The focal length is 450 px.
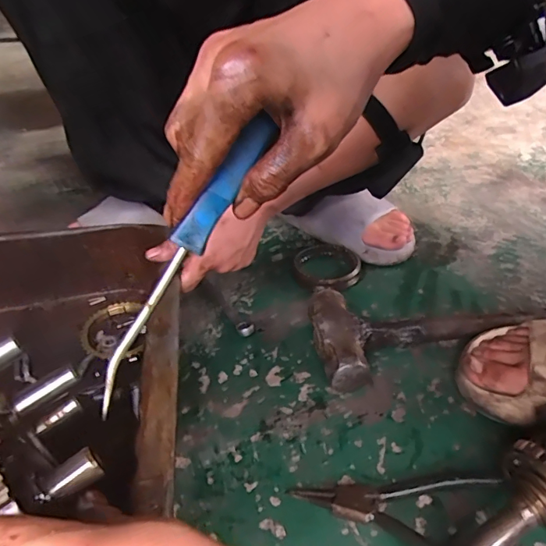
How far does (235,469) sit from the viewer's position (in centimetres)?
38.5

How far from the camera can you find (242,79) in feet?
0.623

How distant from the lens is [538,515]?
288 mm

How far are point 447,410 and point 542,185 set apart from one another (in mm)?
594

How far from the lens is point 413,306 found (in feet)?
1.764

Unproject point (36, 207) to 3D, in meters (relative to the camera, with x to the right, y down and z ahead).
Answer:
(-0.394, -0.111, 0.814)

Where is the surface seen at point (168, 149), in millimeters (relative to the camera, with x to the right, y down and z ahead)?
(-134, -162, 607)

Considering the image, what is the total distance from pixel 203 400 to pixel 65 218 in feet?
1.675

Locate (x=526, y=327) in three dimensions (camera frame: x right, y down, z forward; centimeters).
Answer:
(25.7, 5.5, 42.8)

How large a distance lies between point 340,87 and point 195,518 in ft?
1.081

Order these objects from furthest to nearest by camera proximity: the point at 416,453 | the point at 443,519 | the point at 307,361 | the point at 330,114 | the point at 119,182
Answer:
the point at 119,182, the point at 307,361, the point at 416,453, the point at 443,519, the point at 330,114

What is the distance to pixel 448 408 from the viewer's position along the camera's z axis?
1.335 feet

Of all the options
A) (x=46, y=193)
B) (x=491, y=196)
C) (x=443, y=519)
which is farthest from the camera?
(x=46, y=193)

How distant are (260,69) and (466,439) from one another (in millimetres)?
347

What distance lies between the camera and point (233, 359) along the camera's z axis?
19.38 inches

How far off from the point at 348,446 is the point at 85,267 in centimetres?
35.2

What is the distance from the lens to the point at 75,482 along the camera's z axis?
237mm

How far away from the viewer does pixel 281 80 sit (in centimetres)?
19.3

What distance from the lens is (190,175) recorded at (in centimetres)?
21.7

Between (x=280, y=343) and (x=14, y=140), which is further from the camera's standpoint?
(x=14, y=140)

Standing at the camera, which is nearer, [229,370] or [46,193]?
[229,370]

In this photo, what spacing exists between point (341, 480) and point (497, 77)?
33.9cm

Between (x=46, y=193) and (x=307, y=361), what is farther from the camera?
(x=46, y=193)
